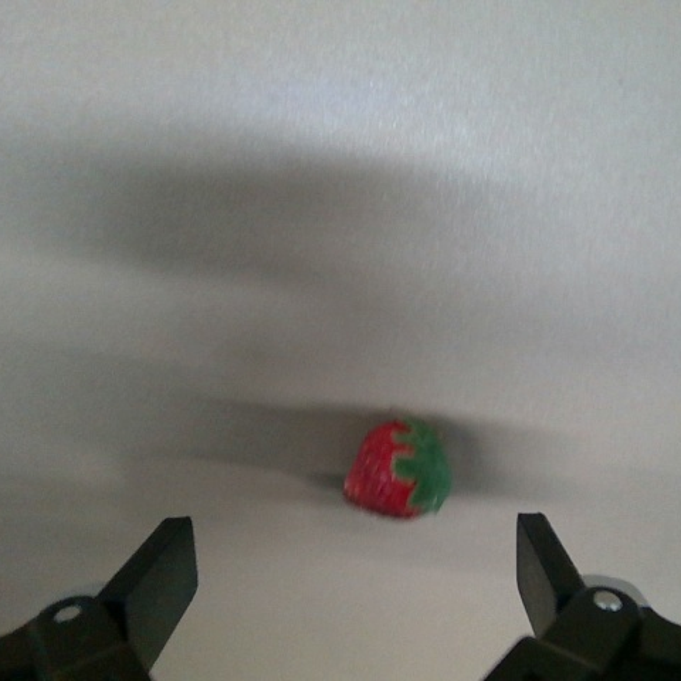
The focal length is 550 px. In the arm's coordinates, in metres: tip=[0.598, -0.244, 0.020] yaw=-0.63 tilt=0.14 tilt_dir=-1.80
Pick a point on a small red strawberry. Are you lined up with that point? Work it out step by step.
Small red strawberry: at (399, 475)
Going straight down, the gripper lands at: (358, 511)
Error right in the picture ≈ 0.012 m
Error up in the picture ≈ 0.022 m
Picture right, in the arm's axes = (cos(yaw), sin(yaw)) = (cos(-0.63), sin(-0.63)) = (0.808, -0.589)
Picture up, in the arm's axes = (-sin(yaw), cos(yaw)) = (0.589, 0.808)
Move = error right × picture right + error up × picture up = 0.012 × (0.808, -0.589) + 0.022 × (0.589, 0.808) = (0.023, 0.011) m
Target = tip + move = (0.598, -0.244) + (0.023, 0.011) = (0.621, -0.233) m
Distance to move = √(0.023² + 0.011²) = 0.025 m
Lined up (within 0.02 m)? 0.025 ≥ 0.02, so no
